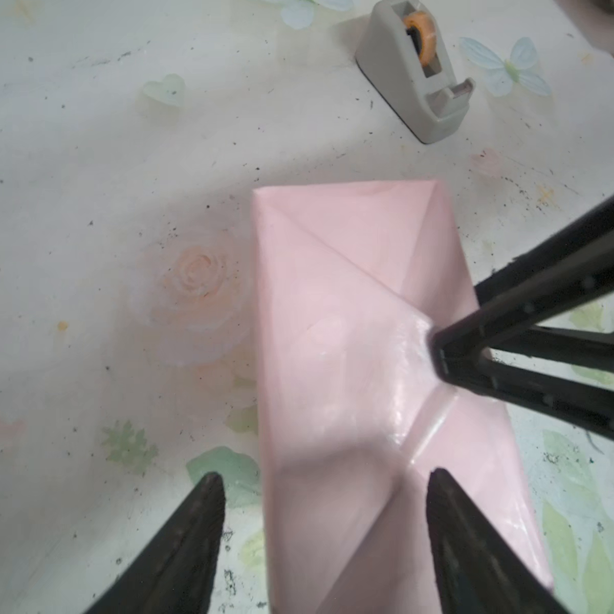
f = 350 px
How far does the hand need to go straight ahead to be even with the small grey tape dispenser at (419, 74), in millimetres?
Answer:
approx. 294 millimetres
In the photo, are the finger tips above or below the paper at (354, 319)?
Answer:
below
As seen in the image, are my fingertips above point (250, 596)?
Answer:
yep
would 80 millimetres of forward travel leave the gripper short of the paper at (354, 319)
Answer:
nope
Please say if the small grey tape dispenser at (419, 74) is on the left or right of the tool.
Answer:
right
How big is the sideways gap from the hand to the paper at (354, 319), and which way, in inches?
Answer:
right by 0.4 inches
